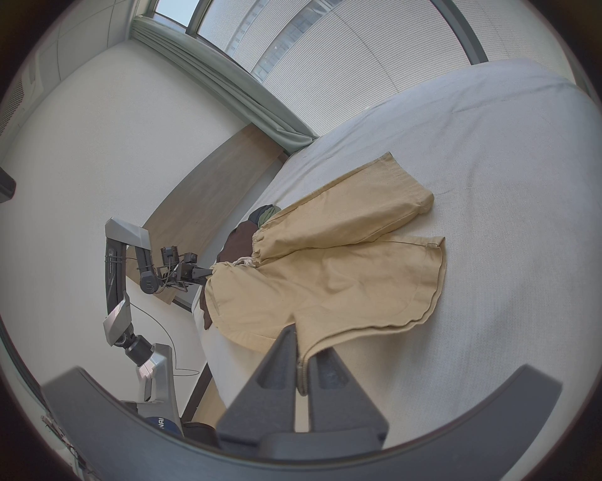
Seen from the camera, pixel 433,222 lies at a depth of 17.4 cm.
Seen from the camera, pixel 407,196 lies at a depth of 20.1 cm.
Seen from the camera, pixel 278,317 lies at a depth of 23.4 cm.
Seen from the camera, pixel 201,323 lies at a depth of 54.5 cm.
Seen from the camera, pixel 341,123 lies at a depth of 105.2 cm.
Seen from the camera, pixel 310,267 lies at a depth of 28.0 cm.
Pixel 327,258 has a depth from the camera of 26.6 cm.
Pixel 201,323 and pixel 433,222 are 76.3 cm apart.
